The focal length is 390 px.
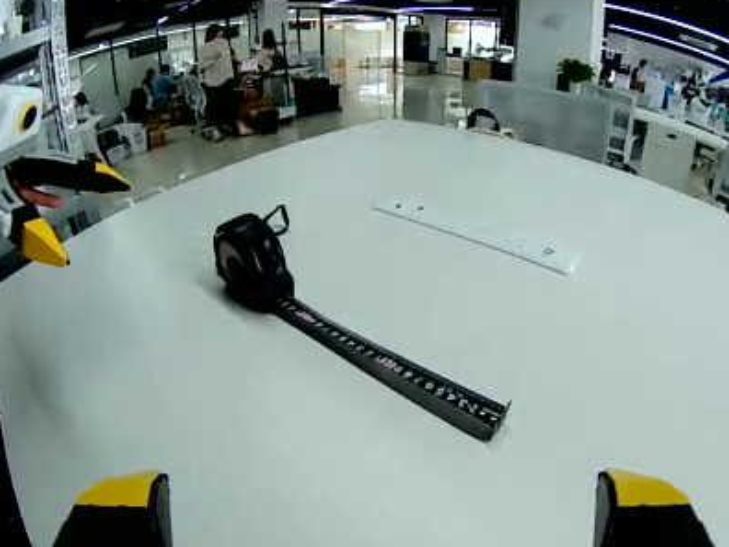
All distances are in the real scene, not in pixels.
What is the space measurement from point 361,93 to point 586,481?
6.03m

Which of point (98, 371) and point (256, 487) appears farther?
point (98, 371)

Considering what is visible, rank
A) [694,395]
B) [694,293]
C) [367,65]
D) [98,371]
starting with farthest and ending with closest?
[367,65], [694,293], [98,371], [694,395]

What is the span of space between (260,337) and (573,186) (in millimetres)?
639

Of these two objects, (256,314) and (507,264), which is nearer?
(256,314)

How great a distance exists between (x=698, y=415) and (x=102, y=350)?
1.909ft

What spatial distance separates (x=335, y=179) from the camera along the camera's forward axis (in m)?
0.70

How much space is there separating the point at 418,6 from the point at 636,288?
6.47 m

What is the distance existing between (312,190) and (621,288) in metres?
0.50

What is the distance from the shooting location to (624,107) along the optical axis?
2228 millimetres

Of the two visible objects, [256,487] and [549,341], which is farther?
[549,341]

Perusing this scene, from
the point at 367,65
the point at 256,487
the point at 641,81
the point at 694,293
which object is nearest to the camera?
the point at 256,487

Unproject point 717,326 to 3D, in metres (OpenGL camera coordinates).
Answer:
(0.420, -0.057, -0.319)

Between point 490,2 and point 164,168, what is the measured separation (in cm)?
519.5

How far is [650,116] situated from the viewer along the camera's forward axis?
2264 millimetres

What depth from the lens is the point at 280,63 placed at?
15.301 feet

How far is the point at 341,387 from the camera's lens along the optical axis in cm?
29.8

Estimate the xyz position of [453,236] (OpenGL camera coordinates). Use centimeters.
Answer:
(11.7, 4.9, -50.0)

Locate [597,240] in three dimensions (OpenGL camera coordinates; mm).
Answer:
(334, 52, -488)

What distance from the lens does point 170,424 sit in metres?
0.27

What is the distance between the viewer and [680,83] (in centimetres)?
364.6

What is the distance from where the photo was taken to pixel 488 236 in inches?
19.57

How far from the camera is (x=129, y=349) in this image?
33.9 cm
